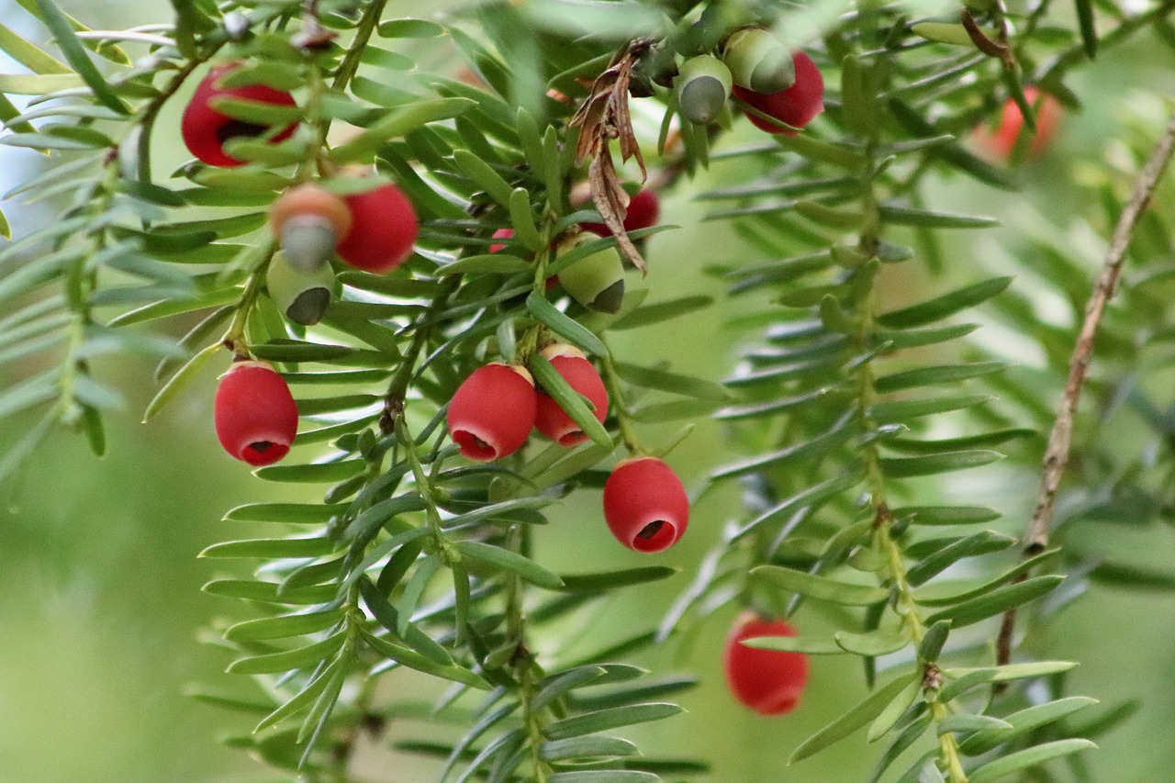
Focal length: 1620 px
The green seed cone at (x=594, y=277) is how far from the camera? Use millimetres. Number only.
192
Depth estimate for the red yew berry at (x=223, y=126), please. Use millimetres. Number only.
179
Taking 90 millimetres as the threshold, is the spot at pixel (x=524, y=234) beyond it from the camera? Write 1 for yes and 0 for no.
1
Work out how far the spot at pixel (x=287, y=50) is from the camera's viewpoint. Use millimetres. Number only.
168
